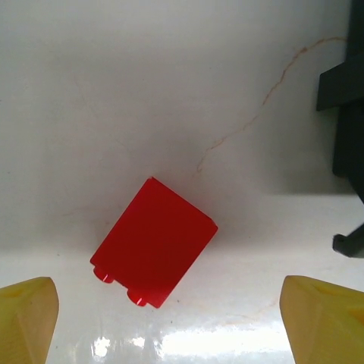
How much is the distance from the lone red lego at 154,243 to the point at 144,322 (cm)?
~4.3 centimeters.

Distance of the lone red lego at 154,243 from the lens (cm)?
~10.8 centimeters.

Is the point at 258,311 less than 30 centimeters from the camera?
Yep.

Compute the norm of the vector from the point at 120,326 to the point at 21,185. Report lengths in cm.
~7.3 centimeters.

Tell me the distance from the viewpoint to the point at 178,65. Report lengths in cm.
~11.8 centimeters.

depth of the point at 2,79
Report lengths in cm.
~11.5 centimeters.

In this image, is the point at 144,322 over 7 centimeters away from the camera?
Yep.

